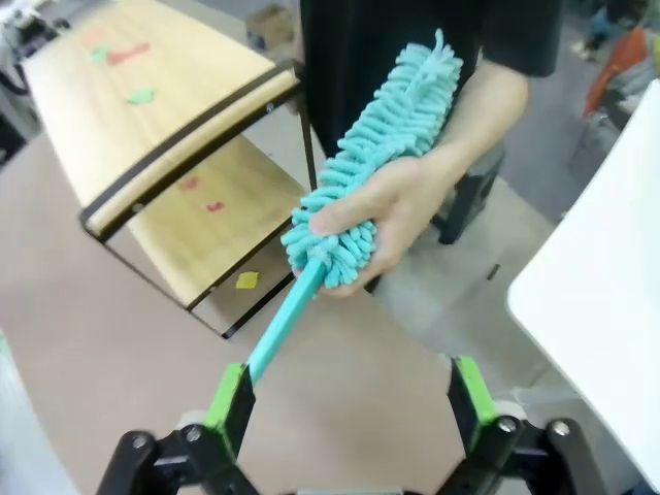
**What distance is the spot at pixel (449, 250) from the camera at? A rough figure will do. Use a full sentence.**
Seen from the camera, the spot at pixel (449, 250) lies at a depth of 146cm.

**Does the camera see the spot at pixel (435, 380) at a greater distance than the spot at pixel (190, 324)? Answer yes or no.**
no

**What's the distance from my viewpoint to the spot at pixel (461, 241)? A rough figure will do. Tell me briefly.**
The spot at pixel (461, 241) is at a depth of 147cm.

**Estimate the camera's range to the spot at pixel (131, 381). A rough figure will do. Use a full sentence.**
In camera coordinates, the spot at pixel (131, 381) has a depth of 55cm.

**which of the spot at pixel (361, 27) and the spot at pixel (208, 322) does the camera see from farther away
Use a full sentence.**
Depth comparison of the spot at pixel (361, 27) and the spot at pixel (208, 322): the farther is the spot at pixel (208, 322).

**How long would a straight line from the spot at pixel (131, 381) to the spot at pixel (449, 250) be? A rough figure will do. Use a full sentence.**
The real-world distance between the spot at pixel (131, 381) and the spot at pixel (449, 250) is approximately 126cm.

